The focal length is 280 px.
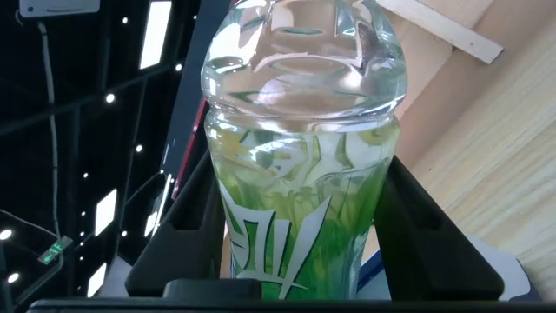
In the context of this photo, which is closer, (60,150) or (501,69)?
(501,69)

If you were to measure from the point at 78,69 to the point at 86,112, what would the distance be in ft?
1.584

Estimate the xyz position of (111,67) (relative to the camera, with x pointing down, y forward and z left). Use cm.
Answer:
(-92.9, 294.3, 173.3)

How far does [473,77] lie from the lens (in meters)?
0.312

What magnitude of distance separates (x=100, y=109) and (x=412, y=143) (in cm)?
346.4

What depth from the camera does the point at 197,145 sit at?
2.192 meters

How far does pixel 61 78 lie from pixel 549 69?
3240mm

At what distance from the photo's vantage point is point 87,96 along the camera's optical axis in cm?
286.1

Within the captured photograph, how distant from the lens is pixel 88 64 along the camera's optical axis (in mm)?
2701

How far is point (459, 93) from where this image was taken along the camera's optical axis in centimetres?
32.7

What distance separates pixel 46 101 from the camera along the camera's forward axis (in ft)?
8.282

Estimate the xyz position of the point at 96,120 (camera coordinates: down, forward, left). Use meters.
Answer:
(-0.392, 3.116, 2.000)

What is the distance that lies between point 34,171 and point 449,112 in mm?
3575

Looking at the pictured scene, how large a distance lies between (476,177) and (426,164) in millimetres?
81

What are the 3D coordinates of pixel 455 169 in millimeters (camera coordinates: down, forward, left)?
(14, 274, -176)

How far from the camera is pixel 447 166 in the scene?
0.945 feet

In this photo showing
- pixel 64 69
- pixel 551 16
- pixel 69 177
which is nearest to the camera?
pixel 551 16

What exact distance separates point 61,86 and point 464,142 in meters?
3.221

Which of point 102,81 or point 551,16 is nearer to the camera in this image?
point 551,16

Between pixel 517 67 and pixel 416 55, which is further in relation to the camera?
pixel 416 55

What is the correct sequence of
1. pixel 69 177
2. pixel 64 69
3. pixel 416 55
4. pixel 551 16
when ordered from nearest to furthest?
1. pixel 551 16
2. pixel 416 55
3. pixel 64 69
4. pixel 69 177

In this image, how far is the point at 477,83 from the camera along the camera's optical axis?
30.2 centimetres

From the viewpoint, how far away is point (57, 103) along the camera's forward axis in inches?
103.64
